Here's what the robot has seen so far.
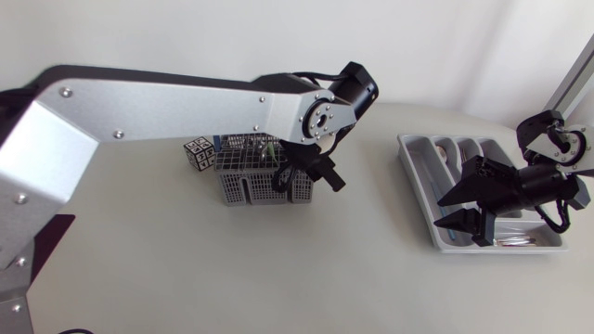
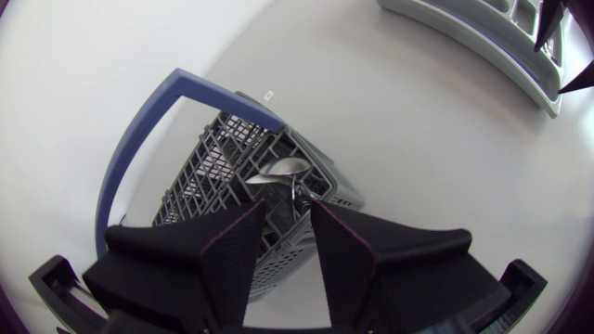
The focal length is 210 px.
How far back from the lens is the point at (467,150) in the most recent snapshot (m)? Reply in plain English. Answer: The depth is 0.170 meters.
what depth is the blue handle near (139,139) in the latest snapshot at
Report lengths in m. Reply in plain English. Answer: 0.097 meters from the camera.
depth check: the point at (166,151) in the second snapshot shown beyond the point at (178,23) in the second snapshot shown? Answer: yep
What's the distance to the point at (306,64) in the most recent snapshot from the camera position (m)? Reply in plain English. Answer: It's roughly 0.334 meters from the lens.
